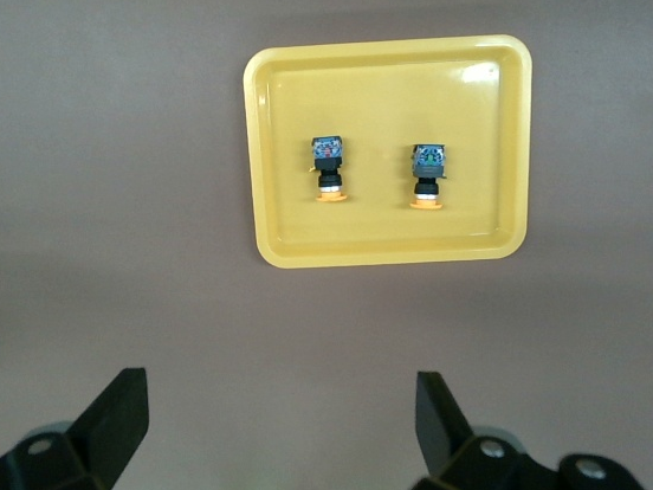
The estimated width of the yellow tray at (457, 94) is 33.5 cm.
